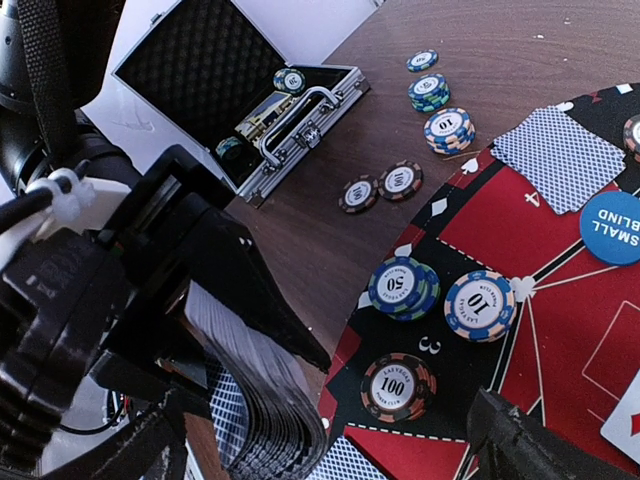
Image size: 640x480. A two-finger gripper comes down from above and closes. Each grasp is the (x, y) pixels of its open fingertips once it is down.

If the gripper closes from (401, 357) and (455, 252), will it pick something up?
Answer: No

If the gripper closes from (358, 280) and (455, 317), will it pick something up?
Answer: No

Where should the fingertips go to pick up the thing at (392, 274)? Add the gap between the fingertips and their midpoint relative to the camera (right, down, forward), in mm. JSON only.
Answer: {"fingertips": [[371, 326], [440, 254]], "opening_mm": 65, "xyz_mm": [52, 35, 214]}

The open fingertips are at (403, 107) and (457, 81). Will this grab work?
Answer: Yes

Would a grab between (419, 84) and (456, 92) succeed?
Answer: Yes

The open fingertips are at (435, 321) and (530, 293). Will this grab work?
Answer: Yes

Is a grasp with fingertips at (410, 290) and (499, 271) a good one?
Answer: No

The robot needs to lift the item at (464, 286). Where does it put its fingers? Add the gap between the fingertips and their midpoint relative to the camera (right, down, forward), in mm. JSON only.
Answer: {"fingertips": [[437, 339], [527, 280]], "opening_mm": 62, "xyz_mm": [89, 42, 175]}

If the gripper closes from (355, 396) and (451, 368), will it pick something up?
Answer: Yes

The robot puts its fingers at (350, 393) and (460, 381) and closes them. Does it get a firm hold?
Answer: Yes

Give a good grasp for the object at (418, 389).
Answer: [[381, 437], [420, 340]]

